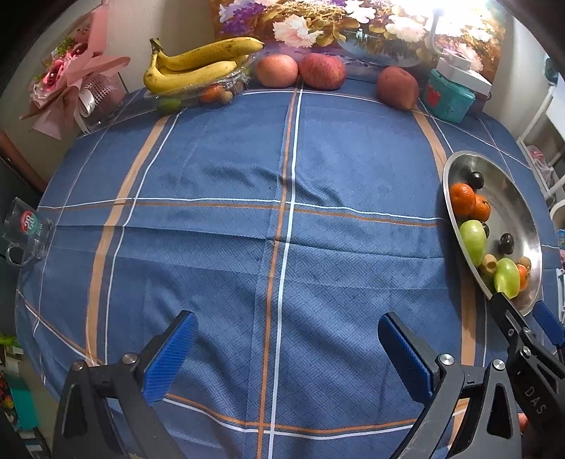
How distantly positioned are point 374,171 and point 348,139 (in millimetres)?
58

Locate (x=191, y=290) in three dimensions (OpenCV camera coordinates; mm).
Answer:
(-88, 40, 188)

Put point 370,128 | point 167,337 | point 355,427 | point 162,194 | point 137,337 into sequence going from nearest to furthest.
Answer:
1. point 167,337
2. point 355,427
3. point 137,337
4. point 162,194
5. point 370,128

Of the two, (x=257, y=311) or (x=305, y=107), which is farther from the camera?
(x=305, y=107)

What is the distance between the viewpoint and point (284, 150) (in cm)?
24.1

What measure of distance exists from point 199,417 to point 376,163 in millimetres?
333

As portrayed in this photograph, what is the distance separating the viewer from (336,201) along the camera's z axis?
0.704ft

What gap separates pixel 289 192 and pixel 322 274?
3.63 inches

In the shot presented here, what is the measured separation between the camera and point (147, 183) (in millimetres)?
237

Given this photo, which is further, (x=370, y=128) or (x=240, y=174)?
(x=370, y=128)

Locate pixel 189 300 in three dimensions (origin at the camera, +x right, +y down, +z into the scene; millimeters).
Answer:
(-90, 50, 184)

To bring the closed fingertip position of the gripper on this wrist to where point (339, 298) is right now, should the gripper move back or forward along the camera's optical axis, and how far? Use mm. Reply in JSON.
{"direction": "forward", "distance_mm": 52}

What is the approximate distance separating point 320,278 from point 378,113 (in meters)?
0.27

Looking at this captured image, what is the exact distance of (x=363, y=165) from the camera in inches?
9.09

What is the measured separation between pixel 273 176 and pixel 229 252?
9.5 cm

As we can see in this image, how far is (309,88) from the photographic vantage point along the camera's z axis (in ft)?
0.97

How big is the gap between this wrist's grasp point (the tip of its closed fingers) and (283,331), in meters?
0.06

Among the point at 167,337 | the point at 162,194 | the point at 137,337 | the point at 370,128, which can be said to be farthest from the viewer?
the point at 370,128

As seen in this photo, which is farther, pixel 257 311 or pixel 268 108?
pixel 268 108

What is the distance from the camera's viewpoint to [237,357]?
6.53 inches

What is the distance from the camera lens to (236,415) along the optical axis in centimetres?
14.5

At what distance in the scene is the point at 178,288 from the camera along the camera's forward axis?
18.9cm

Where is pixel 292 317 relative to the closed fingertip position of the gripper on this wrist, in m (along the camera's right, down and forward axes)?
(0.006, 0.025, 0.047)

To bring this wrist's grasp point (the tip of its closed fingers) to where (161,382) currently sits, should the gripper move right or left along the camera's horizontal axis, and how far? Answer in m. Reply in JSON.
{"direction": "left", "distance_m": 0.049}

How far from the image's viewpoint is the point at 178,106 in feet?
0.93

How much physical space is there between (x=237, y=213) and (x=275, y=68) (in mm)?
264

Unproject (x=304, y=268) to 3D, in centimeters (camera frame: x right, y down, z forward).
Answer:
(1.6, 1.8, 19.3)
